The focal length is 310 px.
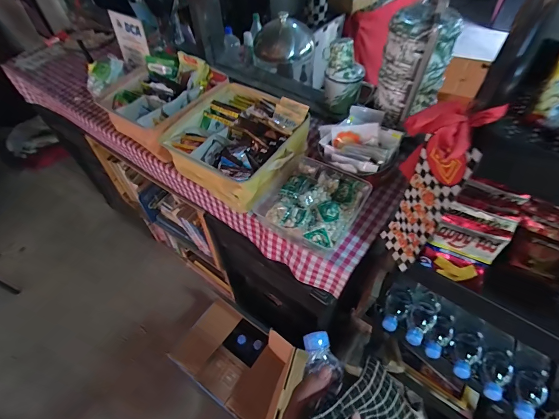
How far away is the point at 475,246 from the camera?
56.7 centimetres

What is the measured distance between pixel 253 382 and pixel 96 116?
3.523 feet

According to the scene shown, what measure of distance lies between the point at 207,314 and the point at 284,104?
2.764 feet

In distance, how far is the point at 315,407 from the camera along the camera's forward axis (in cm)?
34.0

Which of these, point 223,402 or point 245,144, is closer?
point 245,144

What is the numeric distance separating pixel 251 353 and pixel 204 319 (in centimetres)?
22.1

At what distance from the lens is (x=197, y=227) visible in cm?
112.4

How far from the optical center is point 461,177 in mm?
421

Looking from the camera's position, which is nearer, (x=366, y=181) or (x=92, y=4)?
(x=366, y=181)

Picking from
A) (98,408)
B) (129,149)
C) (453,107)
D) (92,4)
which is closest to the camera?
(453,107)

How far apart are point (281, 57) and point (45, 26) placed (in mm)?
1857

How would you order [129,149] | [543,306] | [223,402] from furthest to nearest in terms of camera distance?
[223,402] > [129,149] > [543,306]

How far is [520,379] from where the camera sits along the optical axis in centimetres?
69.9

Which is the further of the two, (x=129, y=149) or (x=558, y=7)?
(x=129, y=149)

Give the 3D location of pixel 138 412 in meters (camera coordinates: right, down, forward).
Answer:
(-0.598, 0.858, 1.326)

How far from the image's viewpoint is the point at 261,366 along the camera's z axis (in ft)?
3.637

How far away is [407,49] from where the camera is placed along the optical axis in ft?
2.159

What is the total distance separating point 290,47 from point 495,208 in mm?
844

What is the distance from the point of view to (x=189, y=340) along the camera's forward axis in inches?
45.83

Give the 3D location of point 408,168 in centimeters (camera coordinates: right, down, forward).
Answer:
(22.1, -7.1, 53.5)

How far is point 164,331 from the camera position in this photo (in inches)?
59.92

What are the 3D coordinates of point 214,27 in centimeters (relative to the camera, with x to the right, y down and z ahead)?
(-22.8, -63.6, 109.5)

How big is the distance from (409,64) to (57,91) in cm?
123.9
